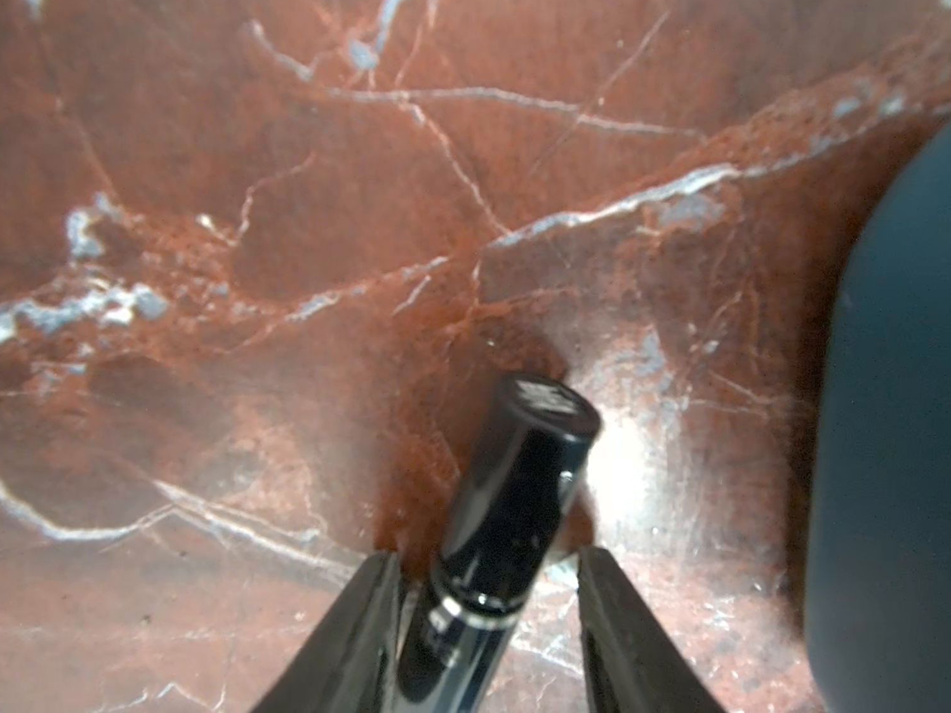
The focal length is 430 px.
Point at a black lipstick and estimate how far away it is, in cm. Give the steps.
Position in the image: (467, 597)
Edges: (445, 535), (539, 570)
Size in pixels = sqrt((539 - 445)**2 + (570 - 535)**2) = 100 px
Physical size ~ 1.8 cm
Depth = focal length * physical size / size in pixels = 430 * 1.8 / 100 = 7.7 cm
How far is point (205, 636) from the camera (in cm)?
10.1
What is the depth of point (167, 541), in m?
0.09
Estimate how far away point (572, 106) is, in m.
0.07
